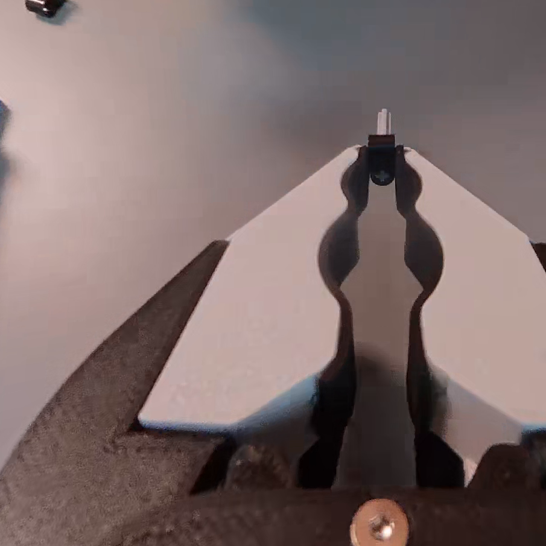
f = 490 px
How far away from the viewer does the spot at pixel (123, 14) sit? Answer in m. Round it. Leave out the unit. 0.21
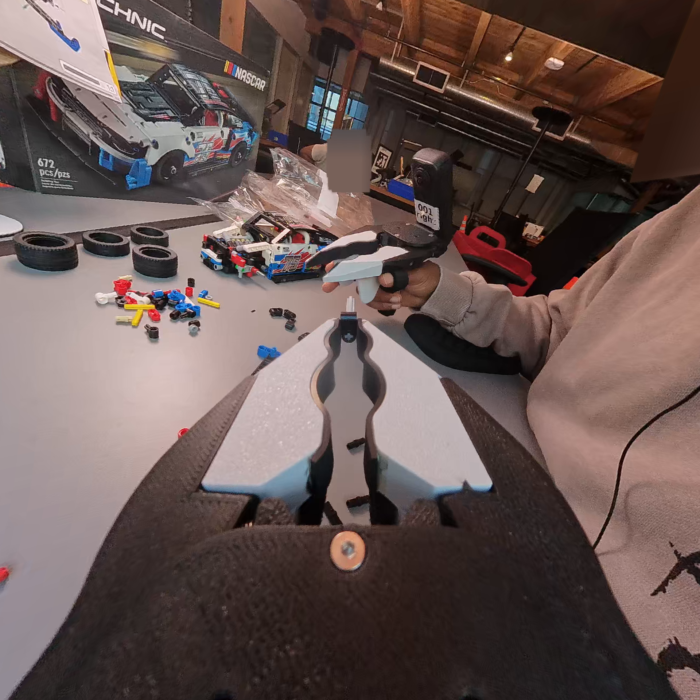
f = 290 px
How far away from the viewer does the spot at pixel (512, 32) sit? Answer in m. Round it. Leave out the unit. 4.11
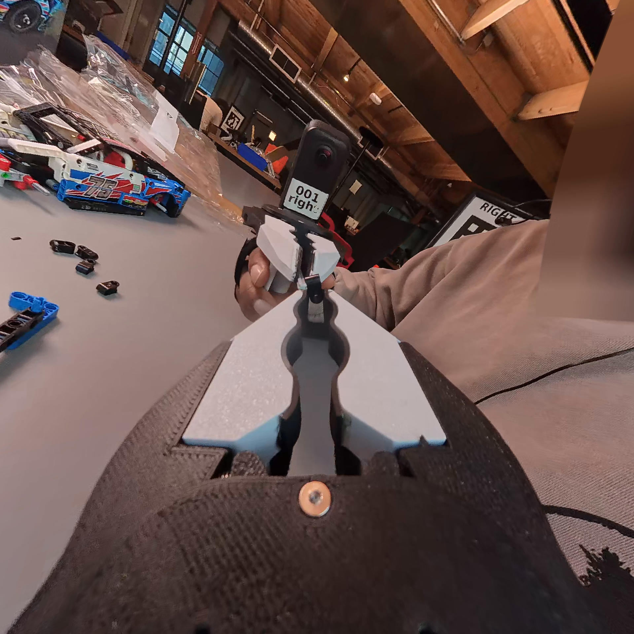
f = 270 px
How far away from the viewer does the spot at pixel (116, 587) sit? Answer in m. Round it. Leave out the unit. 0.04
